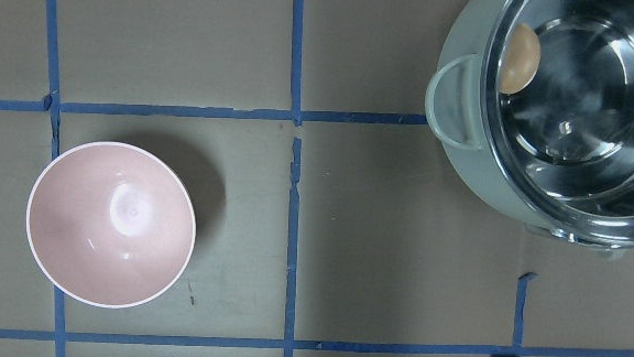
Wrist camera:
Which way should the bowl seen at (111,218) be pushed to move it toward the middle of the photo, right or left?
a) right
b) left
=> a
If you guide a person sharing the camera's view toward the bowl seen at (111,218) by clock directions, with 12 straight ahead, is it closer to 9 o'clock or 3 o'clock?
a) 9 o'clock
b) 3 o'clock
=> a
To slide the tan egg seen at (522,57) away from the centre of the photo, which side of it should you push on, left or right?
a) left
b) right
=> a
